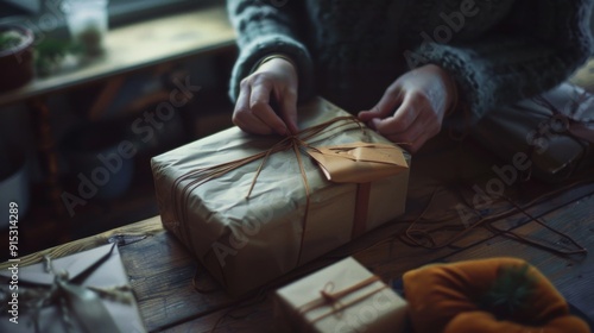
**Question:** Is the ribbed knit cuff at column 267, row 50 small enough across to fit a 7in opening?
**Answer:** yes

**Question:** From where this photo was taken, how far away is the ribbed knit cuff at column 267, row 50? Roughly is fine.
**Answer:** 45in

